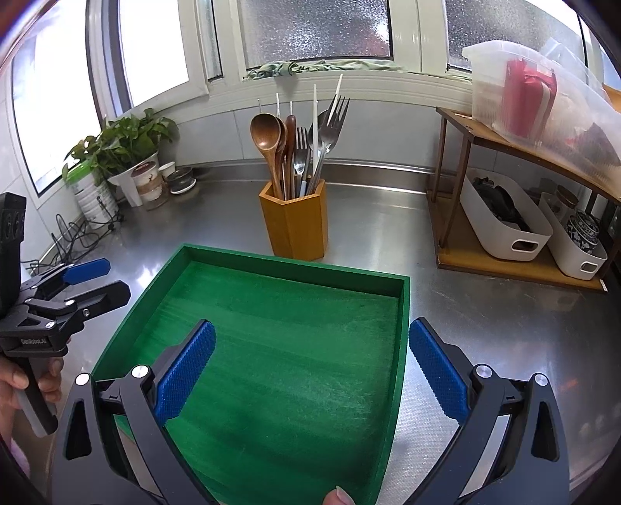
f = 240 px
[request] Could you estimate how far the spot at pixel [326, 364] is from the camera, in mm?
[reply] 218 millimeters from the camera.
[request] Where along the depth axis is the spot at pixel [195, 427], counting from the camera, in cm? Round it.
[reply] The depth is 17 centimeters.
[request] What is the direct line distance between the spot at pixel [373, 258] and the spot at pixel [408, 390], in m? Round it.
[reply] 0.19 meters
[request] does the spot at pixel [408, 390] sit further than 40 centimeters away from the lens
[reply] no
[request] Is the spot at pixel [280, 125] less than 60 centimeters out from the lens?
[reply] yes
